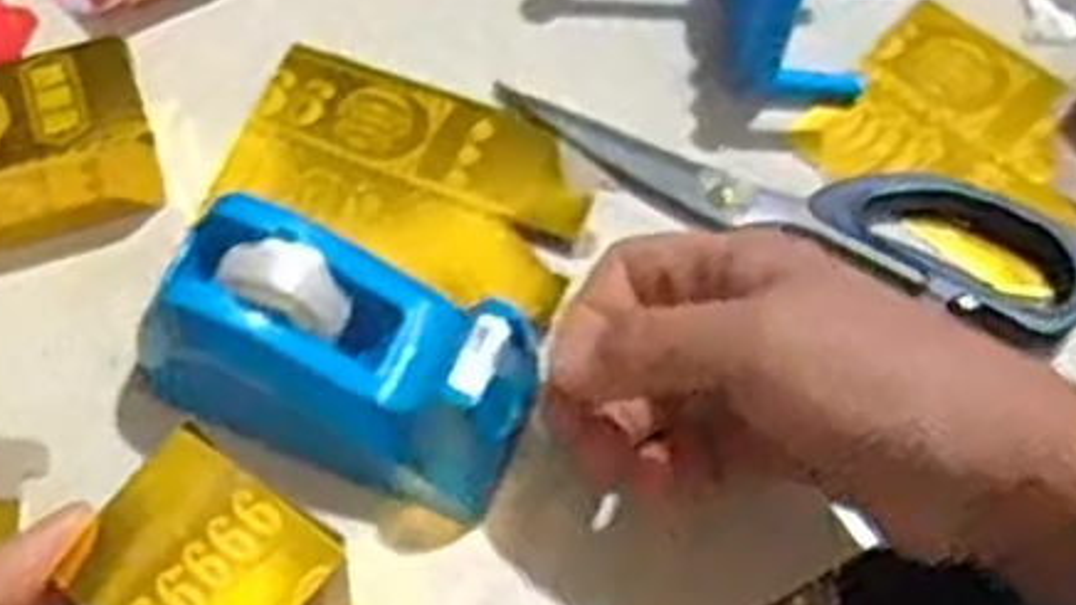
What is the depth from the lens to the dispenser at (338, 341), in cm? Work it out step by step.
Edge pixels: (161, 279), (523, 436)
True size across the line of sight: about 11.5 cm
Size in the image = sqrt((523 - 161)^2 + (436 - 279)^2) = 395 px
Focal length: about 1620 px
Depth = focal length * true size / size in the image = 1620 * 11.5 / 395 = 47.2 cm
